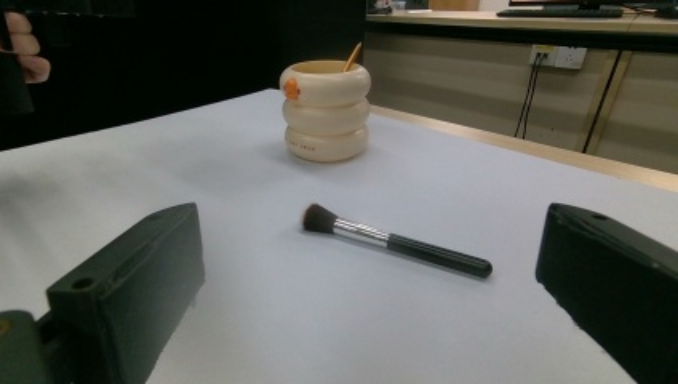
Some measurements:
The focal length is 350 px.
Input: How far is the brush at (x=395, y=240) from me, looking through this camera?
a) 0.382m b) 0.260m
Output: b)
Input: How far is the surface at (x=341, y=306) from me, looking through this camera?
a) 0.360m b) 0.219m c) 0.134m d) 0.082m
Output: b)
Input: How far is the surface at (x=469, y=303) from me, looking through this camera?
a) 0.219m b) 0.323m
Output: a)
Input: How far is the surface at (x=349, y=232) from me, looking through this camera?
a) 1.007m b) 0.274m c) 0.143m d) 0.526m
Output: b)
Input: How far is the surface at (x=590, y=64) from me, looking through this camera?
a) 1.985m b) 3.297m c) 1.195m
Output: c)
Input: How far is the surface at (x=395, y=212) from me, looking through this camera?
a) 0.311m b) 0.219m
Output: a)
